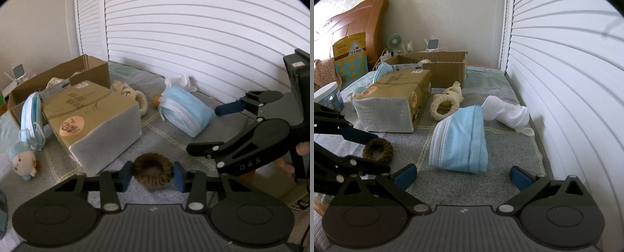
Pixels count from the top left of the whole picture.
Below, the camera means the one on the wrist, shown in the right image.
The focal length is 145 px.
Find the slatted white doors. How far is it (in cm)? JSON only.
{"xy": [566, 77], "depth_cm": 13.8}
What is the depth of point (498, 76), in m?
0.410
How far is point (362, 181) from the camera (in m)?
0.071
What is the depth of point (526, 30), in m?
0.266
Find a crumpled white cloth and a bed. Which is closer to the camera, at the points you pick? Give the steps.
Crumpled white cloth: at (507, 114), depth ≈ 19.9 cm
Bed: at (507, 155), depth ≈ 17.4 cm
Depths: 17.4 < 19.9
Closer to the camera: bed
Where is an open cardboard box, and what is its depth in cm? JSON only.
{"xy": [445, 67], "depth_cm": 28.7}
